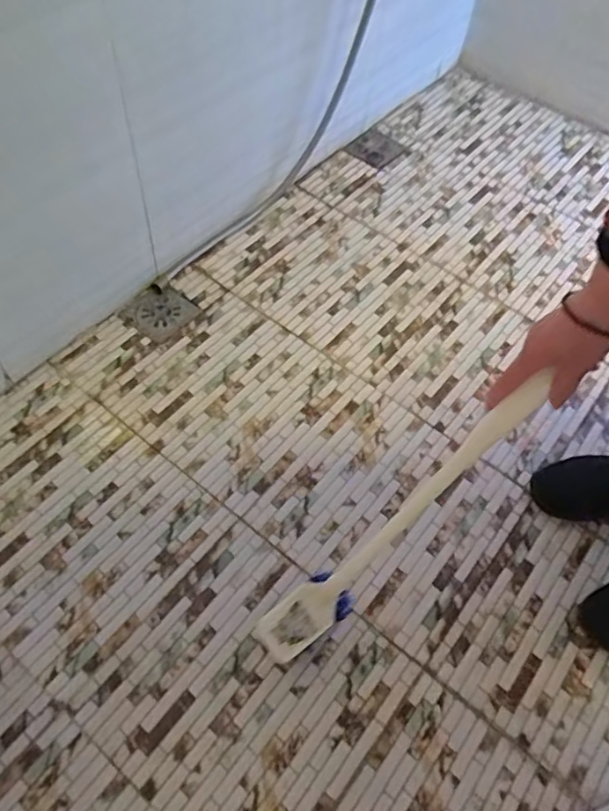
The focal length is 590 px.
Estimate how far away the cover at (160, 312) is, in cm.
102.5
